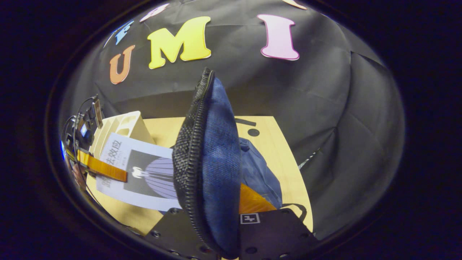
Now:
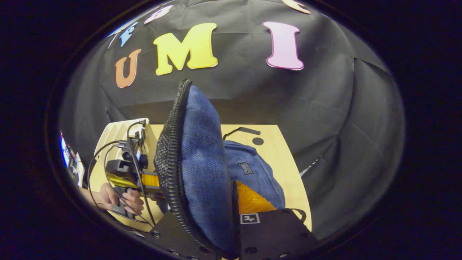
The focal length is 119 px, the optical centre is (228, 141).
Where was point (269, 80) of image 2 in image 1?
[264, 70]
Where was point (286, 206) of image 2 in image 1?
[284, 200]
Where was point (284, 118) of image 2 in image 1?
[280, 109]
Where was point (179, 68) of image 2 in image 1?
[172, 60]
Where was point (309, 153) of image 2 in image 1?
[306, 145]
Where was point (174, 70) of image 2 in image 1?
[167, 63]
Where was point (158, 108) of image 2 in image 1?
[151, 102]
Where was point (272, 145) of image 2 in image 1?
[268, 137]
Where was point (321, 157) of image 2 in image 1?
[319, 149]
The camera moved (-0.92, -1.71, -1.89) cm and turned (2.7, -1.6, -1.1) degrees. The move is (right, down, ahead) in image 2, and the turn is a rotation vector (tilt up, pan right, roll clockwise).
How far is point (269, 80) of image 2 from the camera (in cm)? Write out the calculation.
Match in image 1: (264, 70)
Lens distortion: too large to triangulate
Estimated depth ≈ 46.7 cm
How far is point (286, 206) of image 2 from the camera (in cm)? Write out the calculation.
Match in image 1: (284, 200)
Lens distortion: too large to triangulate
Estimated depth ≈ 30.6 cm
